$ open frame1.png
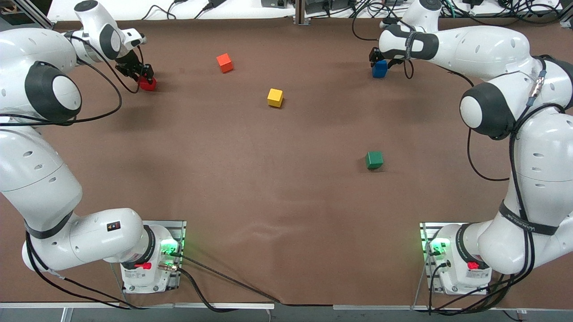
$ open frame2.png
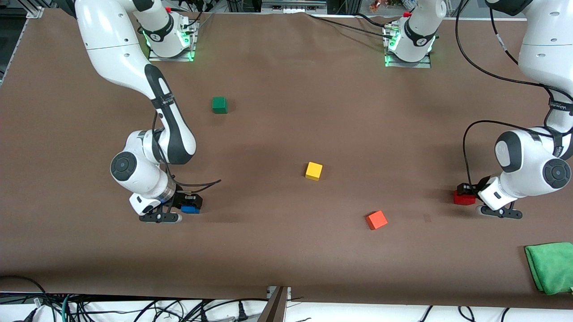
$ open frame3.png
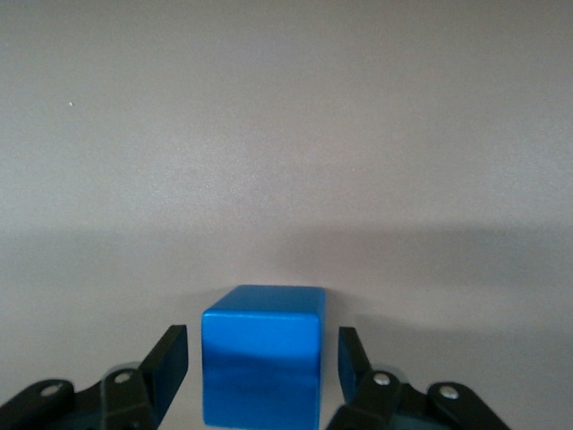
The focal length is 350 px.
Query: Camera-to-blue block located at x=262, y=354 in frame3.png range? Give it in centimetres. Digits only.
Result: 13.8
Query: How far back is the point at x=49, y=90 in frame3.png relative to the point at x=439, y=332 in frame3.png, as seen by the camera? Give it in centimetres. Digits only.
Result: 2.7
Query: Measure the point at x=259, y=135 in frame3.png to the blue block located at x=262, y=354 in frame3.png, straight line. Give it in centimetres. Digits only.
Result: 11.0
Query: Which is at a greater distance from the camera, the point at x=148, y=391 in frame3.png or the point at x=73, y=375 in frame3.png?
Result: point at x=73, y=375 in frame3.png
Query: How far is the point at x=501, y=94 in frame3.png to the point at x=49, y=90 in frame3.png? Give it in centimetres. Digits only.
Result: 24.8
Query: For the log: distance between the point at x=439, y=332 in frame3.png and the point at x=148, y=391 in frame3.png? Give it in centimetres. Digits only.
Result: 13.7
